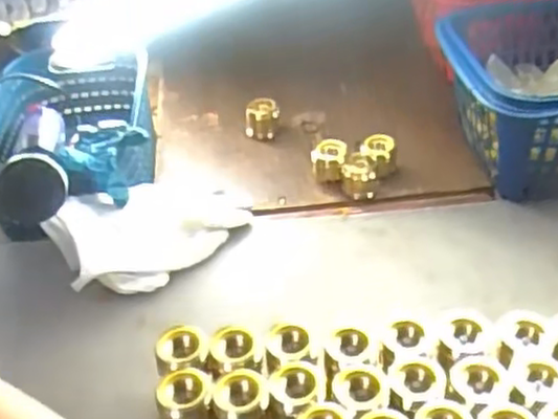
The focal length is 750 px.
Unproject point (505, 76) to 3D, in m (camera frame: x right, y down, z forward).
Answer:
(0.201, -0.118, 0.664)

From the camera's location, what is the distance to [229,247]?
23.42 inches

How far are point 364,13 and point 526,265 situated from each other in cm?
46.1

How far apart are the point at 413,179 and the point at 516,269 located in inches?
5.81

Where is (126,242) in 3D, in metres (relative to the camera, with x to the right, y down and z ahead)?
(-0.116, 0.025, 0.574)

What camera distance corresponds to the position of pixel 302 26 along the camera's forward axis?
96.3 centimetres

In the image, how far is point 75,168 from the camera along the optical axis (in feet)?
1.880

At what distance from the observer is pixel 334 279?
1.880ft

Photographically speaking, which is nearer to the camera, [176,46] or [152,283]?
[152,283]

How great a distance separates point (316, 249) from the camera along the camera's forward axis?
60.0 centimetres

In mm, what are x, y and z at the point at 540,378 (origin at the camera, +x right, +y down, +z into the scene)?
(146, 94, 429)

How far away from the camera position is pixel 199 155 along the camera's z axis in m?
0.722

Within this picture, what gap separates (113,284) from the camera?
55.8cm

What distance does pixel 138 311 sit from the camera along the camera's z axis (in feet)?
1.804

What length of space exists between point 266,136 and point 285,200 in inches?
3.62

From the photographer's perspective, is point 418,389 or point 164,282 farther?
point 164,282

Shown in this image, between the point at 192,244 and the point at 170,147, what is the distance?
0.168 m

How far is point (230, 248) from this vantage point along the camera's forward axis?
1.950 feet

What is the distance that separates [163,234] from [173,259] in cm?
2.9

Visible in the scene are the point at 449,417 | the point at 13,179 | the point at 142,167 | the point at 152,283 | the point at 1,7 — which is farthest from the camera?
the point at 1,7

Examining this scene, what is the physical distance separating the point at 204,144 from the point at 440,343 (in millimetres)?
361

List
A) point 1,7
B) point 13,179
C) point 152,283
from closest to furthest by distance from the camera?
point 13,179 < point 152,283 < point 1,7

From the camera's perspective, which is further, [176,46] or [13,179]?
[176,46]
